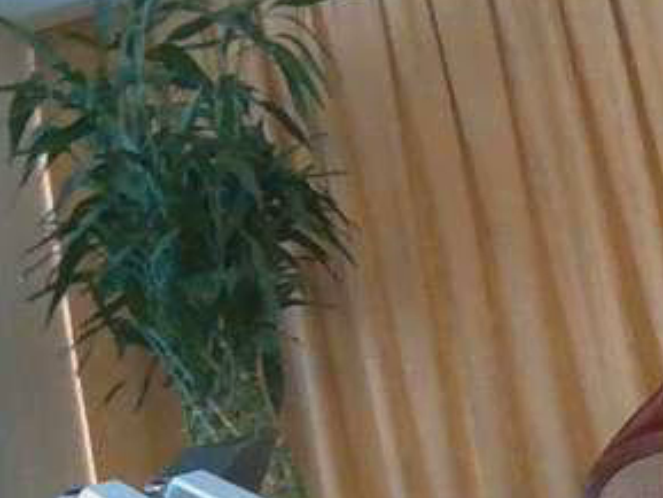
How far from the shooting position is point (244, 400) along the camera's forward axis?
2122mm

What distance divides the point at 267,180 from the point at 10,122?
0.75 metres

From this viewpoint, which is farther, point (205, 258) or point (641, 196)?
point (641, 196)

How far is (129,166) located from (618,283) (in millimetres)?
1355

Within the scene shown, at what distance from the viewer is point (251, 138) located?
2.23 metres

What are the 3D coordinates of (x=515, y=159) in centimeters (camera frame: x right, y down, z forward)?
(54.5, -26.6, 262.9)

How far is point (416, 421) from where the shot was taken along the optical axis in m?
2.67

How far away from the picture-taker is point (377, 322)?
2.73 metres

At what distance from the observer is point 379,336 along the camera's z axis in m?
2.72

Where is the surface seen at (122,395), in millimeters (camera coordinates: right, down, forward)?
(-645, 460, 2931)

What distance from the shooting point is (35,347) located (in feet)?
9.26

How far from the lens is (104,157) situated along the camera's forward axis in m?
2.13

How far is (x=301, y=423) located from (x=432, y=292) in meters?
0.56

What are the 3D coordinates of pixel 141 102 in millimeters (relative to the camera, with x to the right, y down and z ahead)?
(-432, -339, 2141)

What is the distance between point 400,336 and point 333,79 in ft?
2.69

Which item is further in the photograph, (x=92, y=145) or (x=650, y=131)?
(x=650, y=131)

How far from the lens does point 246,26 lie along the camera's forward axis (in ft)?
7.71

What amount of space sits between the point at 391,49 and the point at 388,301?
776 millimetres

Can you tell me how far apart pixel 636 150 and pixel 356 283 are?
3.013 feet

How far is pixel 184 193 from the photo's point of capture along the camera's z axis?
207.7 centimetres

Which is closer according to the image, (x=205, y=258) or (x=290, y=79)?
(x=205, y=258)
